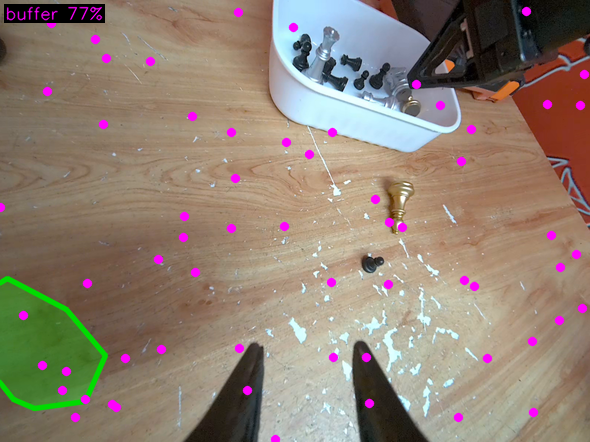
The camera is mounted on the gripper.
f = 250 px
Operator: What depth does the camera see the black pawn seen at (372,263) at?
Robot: about 25 cm
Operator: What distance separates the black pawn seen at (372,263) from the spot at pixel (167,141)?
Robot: about 22 cm
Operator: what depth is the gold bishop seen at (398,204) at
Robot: about 28 cm
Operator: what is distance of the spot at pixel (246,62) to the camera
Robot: about 29 cm
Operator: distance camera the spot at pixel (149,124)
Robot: about 23 cm
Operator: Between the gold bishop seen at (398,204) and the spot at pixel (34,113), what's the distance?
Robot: about 34 cm
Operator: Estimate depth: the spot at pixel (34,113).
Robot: about 20 cm
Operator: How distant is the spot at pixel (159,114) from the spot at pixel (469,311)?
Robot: about 38 cm
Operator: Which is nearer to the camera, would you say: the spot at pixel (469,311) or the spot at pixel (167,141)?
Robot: the spot at pixel (167,141)
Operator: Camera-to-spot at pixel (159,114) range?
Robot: about 23 cm
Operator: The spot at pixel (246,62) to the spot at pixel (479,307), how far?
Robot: about 39 cm
